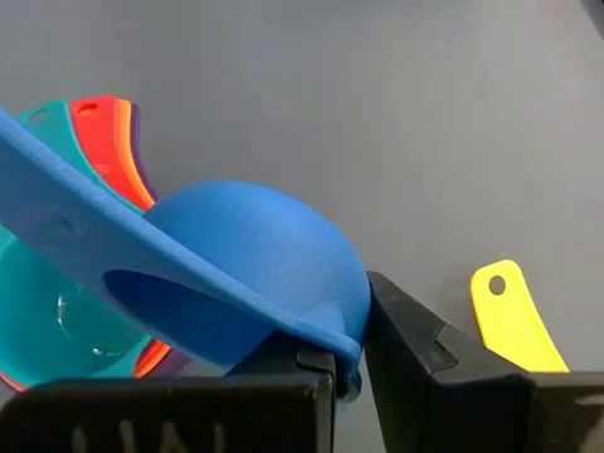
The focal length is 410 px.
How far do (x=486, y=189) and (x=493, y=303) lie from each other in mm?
69

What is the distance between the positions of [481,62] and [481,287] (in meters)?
0.16

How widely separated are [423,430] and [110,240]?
0.06 metres

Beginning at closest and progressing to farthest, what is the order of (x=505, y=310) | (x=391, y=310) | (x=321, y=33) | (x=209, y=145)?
1. (x=391, y=310)
2. (x=505, y=310)
3. (x=209, y=145)
4. (x=321, y=33)

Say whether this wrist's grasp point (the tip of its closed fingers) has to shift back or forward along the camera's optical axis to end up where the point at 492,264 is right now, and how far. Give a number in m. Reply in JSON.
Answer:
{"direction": "forward", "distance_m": 0.094}

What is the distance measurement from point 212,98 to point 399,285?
6.36 inches

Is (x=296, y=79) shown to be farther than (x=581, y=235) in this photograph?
Yes

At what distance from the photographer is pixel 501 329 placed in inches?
7.86

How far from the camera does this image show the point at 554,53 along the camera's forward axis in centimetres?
27.0

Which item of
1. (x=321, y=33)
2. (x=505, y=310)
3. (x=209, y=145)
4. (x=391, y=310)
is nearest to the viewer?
(x=391, y=310)

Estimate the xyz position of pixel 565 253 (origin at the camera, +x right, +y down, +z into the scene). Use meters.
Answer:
(0.145, 0.015, 0.219)

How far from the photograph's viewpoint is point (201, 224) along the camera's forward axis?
0.08m

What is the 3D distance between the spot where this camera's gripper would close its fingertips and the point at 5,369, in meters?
0.13

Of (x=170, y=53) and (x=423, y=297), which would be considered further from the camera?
(x=170, y=53)

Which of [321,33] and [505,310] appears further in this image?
[321,33]

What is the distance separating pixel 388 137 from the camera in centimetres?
24.7

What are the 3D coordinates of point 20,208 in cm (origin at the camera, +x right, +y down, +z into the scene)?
(-4.5, -0.3, 6.7)

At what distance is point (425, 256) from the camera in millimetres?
220

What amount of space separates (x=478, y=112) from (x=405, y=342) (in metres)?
0.23

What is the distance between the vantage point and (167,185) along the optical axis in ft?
0.78

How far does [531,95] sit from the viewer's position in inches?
10.14

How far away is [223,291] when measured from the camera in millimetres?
65

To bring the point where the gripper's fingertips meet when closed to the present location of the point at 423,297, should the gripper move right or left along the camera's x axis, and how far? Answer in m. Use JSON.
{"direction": "right", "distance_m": 0.048}

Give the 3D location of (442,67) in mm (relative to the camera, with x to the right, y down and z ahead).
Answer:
(93, -105, 267)

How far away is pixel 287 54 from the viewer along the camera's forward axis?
0.892 ft

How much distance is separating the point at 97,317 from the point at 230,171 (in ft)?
0.34

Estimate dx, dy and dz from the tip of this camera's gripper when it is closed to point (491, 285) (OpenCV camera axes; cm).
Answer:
(8.1, 1.2, 9.5)
